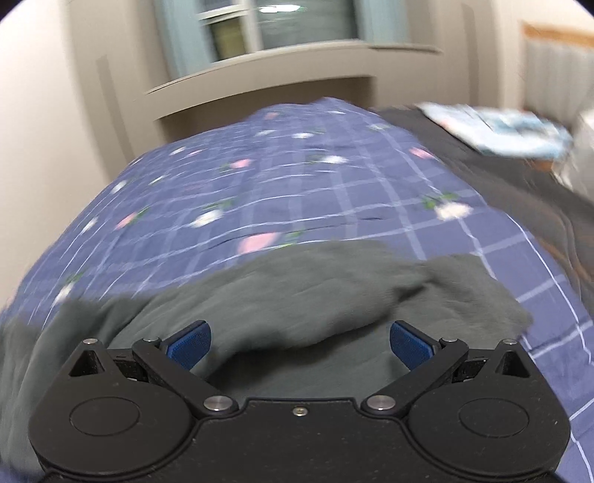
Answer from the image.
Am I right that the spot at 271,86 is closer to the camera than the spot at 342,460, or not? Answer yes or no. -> No.
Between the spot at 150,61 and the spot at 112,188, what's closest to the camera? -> The spot at 112,188.
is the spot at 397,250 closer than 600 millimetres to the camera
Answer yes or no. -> Yes.
